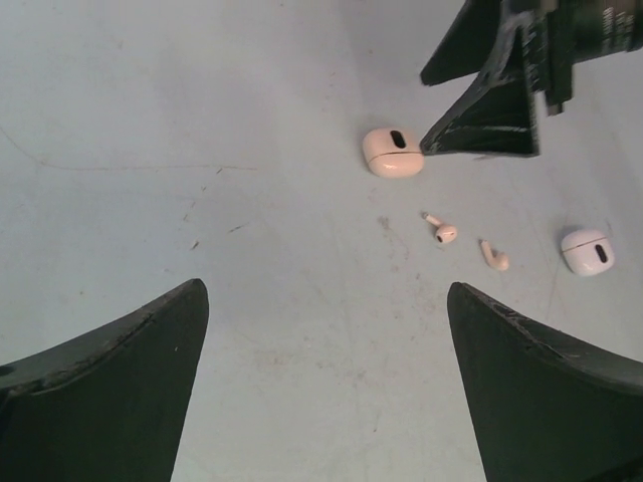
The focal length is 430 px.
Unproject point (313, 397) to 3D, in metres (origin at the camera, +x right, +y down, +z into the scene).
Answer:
(-0.005, 0.104, 0.287)

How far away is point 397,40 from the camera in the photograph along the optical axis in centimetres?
45.4

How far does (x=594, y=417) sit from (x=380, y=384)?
0.253 m

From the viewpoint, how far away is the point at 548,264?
40.9 cm

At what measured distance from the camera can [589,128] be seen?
0.520 metres

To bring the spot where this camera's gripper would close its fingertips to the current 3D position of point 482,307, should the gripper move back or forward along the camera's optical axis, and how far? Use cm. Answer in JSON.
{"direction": "back", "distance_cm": 3.3}

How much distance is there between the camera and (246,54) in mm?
375

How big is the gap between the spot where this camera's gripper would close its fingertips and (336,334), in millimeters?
166

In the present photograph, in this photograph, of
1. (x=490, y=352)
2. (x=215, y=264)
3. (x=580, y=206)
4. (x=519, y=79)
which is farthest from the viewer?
(x=580, y=206)

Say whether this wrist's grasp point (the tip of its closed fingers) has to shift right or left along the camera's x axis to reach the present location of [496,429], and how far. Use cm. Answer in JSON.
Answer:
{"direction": "right", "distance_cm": 4.1}

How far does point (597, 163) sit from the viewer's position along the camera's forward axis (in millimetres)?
500

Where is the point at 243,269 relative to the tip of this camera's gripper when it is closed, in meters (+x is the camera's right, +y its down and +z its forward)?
(-0.055, 0.002, 0.153)

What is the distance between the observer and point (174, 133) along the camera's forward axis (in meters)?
0.323

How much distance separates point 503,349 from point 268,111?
30.7cm

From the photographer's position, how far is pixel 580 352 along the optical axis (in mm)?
88

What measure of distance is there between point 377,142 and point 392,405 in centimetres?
20.8

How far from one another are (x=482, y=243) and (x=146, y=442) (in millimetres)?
342

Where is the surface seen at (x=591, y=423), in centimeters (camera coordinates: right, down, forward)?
(4.2, 2.8, 6.5)

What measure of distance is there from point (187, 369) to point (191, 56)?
0.984 ft

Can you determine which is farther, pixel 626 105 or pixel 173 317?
pixel 626 105

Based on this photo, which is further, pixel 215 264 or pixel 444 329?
pixel 444 329

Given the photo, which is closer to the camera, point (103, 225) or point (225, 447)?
point (225, 447)

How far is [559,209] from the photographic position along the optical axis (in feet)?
1.457

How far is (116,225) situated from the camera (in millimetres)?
284

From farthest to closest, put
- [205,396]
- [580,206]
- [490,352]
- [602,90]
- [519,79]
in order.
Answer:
1. [602,90]
2. [580,206]
3. [205,396]
4. [519,79]
5. [490,352]

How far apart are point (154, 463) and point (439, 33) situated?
507 millimetres

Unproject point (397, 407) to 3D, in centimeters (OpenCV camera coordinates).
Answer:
(5.4, 11.8, 30.4)
